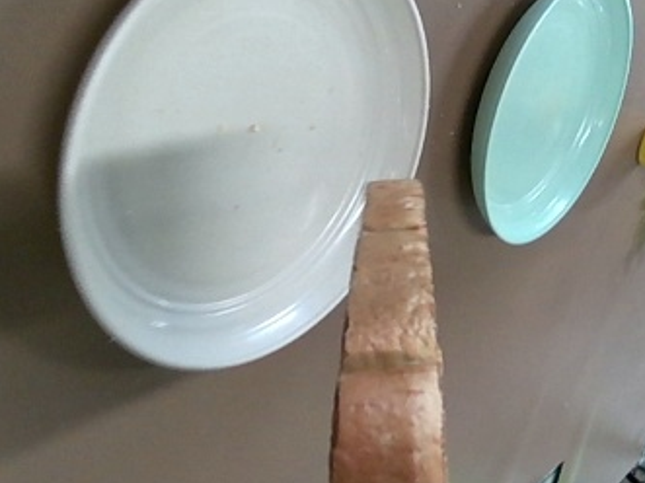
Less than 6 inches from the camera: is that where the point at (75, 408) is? No
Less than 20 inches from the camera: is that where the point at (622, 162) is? No
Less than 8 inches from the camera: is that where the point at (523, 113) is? No
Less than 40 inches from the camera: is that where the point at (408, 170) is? Yes
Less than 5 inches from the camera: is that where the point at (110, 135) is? No
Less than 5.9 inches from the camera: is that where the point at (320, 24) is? No
